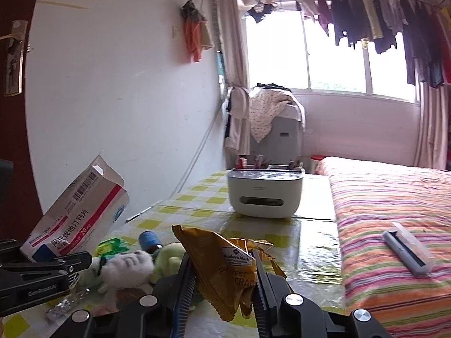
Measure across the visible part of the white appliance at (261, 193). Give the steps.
True span ≈ 18.8 cm
Edges: (228, 193), (301, 195)
Apparent span = √((301 − 228)² + (195 − 193)²) = 73 px
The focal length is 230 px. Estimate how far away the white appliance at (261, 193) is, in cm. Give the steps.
Distance = focal length × true span / apparent span = 230 × 18.8 / 73 = 59.2 cm
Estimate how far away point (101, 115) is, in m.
0.725
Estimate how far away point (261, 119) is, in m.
2.058
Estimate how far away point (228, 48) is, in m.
1.553
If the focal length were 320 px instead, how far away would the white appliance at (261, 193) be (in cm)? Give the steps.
Distance = focal length × true span / apparent span = 320 × 18.8 / 73 = 82.4 cm
